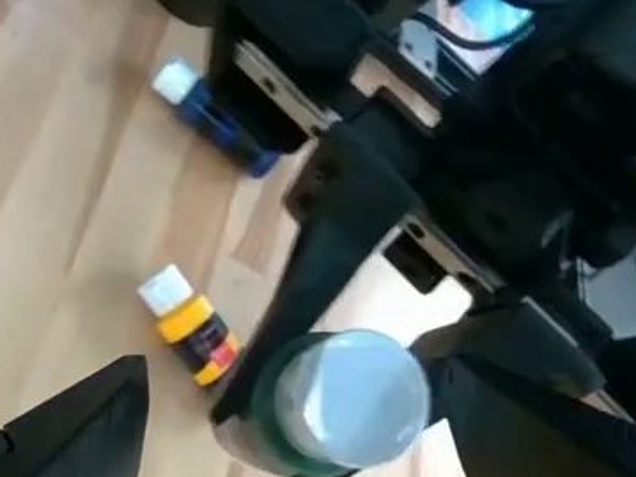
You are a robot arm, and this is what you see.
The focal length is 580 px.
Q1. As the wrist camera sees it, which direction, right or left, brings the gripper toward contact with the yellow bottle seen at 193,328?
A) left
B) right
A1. A

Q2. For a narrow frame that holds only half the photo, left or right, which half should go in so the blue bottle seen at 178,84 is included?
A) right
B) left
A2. B

